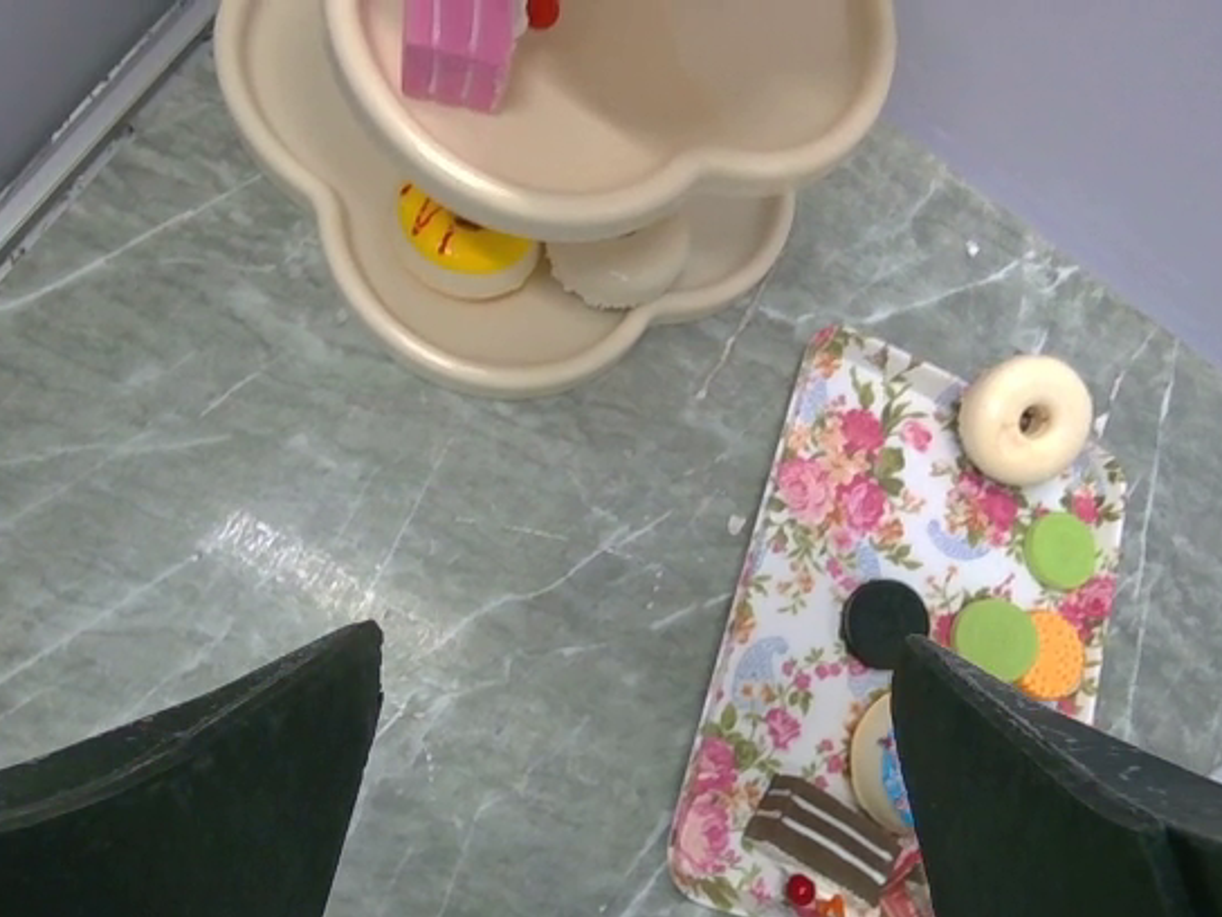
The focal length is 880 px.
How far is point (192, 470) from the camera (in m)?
0.367
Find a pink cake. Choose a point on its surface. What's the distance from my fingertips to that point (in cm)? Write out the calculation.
Where the fingertips would meet: pixel (633, 649), depth ≈ 14.9 cm
Pink cake: pixel (459, 46), depth ≈ 26.9 cm
Forward = object depth − fingertip depth = 26.9 − 14.9 = 12.0 cm
Right of the fingertips ≈ -5.9 cm
Down from the fingertips ≈ -17.1 cm
Straight-line distance = √(forward² + right² + down²) = √(12.0² + (-5.9)² + (-17.1)²) = 21.7 cm
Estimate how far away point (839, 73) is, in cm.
34.1
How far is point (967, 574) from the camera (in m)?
0.475
